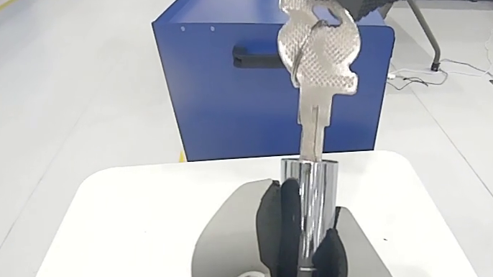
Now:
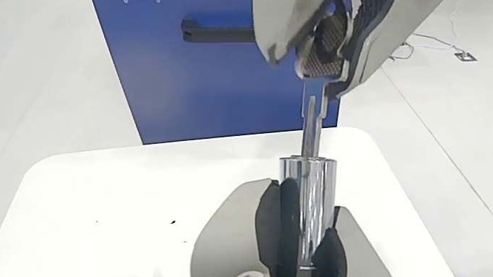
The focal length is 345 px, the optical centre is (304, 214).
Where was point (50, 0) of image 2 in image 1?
[102, 24]
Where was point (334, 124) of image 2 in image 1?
[371, 147]
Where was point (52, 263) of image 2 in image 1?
[102, 269]
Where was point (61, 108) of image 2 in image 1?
[107, 124]
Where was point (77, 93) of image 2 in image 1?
[123, 110]
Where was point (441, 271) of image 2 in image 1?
out of view
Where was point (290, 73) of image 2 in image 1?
hidden
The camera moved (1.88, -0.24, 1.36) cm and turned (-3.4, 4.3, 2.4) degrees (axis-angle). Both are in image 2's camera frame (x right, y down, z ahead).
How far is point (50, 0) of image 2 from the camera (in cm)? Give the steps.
In image 1: (102, 24)
Lens distortion: too large to triangulate
Estimated depth ≈ 276.6 cm
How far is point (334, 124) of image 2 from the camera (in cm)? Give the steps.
In image 1: (371, 147)
Lens distortion: small
Corrected for the turn = (371, 147) rotated by (3.4, -4.3, -2.4) degrees = (342, 124)
Shift in x = 342 − 334 = 8 px, too small to triangulate
Estimated depth ≈ 72.2 cm
